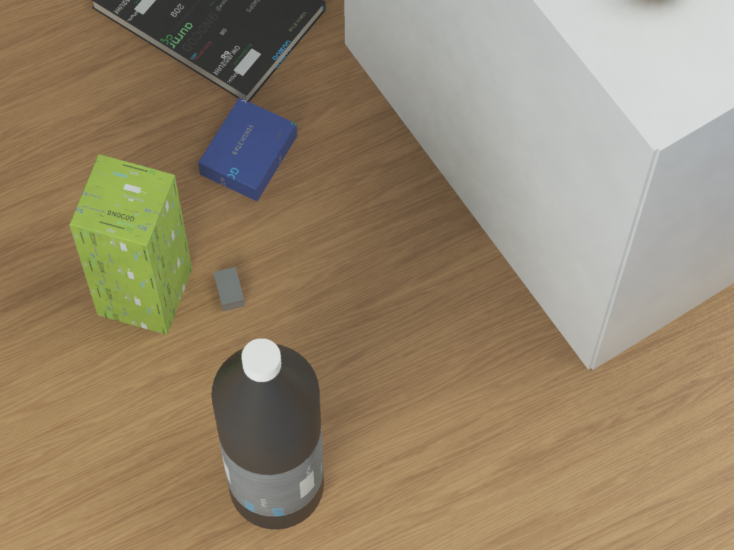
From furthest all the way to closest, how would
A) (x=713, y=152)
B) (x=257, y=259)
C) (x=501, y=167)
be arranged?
(x=257, y=259) → (x=501, y=167) → (x=713, y=152)

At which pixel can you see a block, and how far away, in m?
[229, 288], 1.807 m

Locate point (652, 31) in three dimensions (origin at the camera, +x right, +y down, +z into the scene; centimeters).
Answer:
(21.8, -18.6, 144.0)

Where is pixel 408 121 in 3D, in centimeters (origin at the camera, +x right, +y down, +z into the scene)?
(4.2, -15.4, 188.7)

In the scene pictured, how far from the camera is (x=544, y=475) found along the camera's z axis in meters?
1.747

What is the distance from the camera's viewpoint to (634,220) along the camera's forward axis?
4.930 feet

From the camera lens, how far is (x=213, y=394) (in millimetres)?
1526

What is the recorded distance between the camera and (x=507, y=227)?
1.787m

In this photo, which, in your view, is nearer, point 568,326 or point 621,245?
point 621,245

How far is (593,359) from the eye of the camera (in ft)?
5.817

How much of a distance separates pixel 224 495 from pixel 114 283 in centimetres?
22.0

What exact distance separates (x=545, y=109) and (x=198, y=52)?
497mm

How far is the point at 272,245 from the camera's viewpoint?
1845mm

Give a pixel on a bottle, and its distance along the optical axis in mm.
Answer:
(270, 433), 1507 mm

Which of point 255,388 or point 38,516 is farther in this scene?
point 38,516

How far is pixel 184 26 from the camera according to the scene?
6.332 feet

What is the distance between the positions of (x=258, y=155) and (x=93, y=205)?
259 millimetres

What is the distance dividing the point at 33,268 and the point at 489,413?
466 mm

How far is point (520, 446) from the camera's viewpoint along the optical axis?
175.9 centimetres
